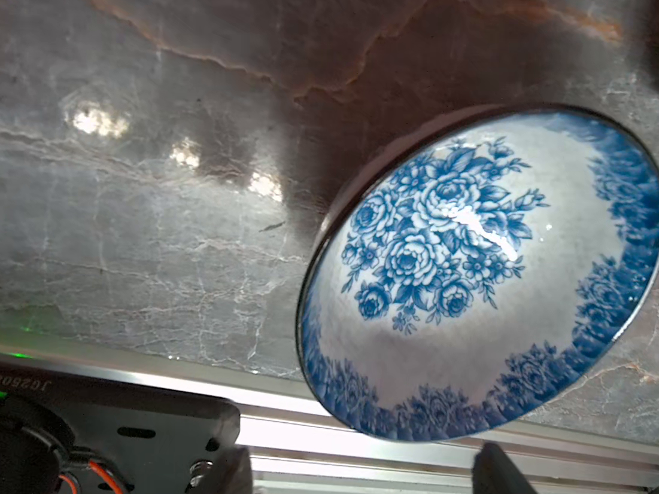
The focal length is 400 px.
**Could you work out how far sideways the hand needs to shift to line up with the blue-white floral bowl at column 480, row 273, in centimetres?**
5.1 cm to the right.

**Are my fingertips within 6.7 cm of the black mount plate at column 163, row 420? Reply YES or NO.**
NO

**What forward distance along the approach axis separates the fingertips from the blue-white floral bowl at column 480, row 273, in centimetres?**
It's 8.4 cm.

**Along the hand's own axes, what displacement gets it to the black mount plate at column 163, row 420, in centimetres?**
Move 8.9 cm to the left, 6.4 cm down and 6.6 cm forward.

